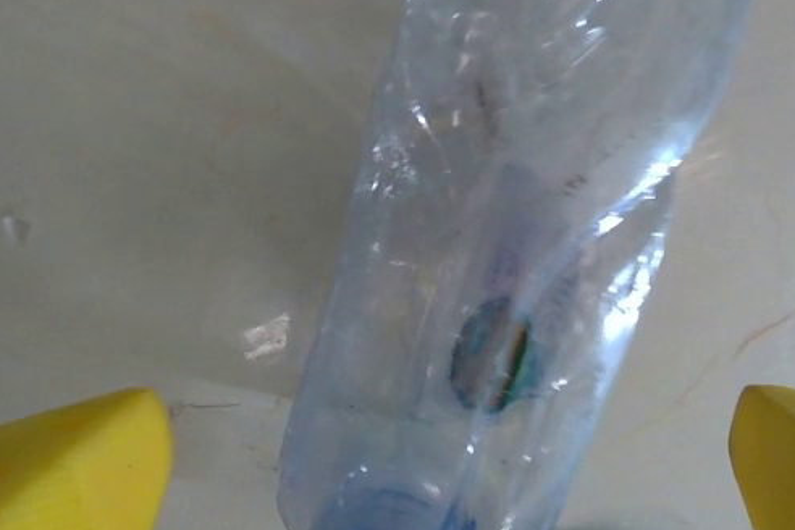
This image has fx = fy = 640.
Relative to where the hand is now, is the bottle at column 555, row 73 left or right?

Right, judging by the image.

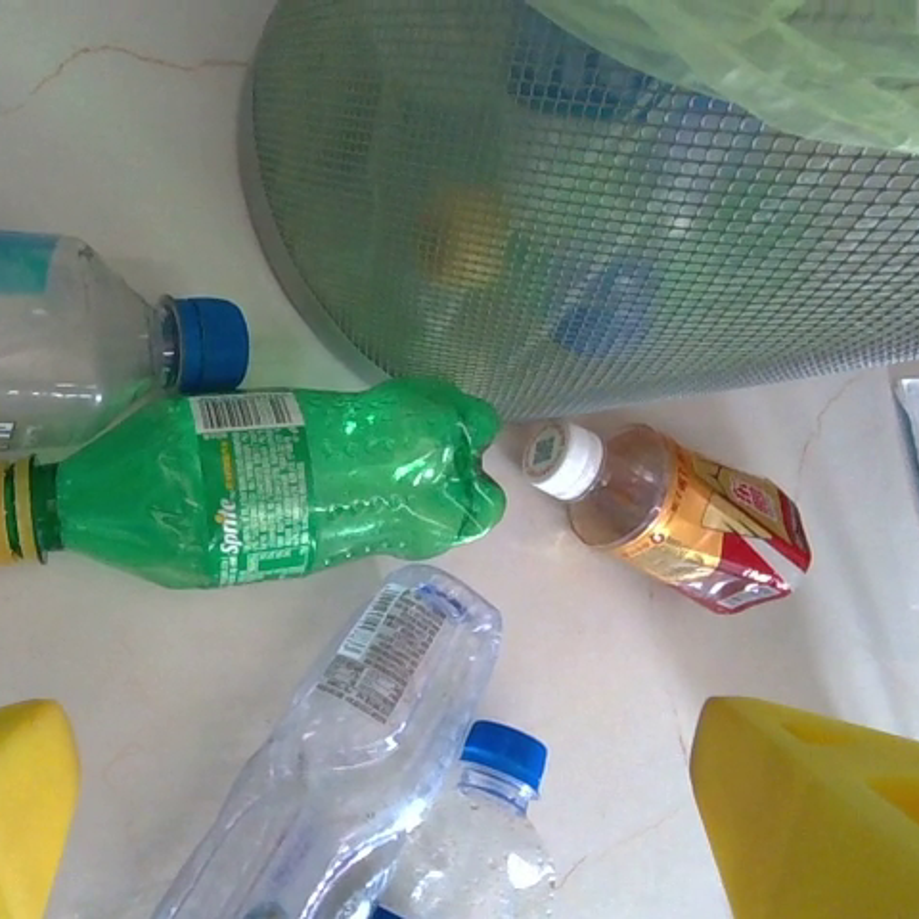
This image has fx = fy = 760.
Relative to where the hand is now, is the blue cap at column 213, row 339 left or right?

Left, judging by the image.

